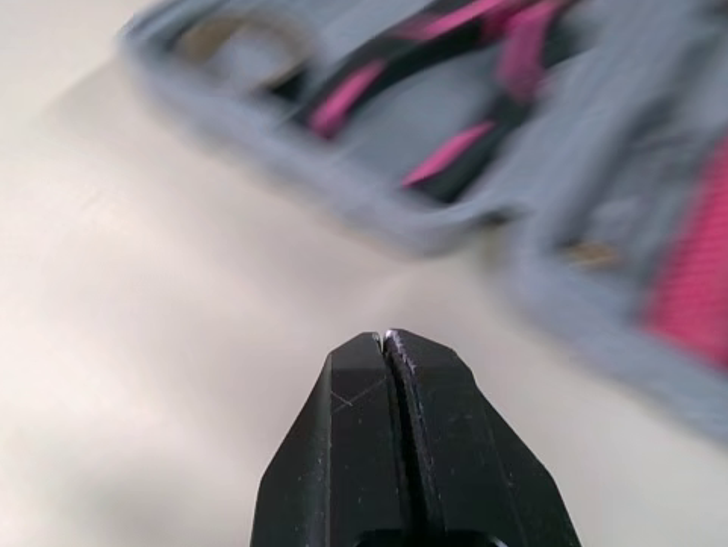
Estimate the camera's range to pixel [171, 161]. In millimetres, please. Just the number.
182
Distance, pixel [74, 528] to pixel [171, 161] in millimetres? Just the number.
107
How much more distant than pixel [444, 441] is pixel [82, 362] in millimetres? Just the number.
77
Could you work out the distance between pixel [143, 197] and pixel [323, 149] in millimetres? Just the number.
55
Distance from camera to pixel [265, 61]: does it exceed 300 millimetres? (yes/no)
No
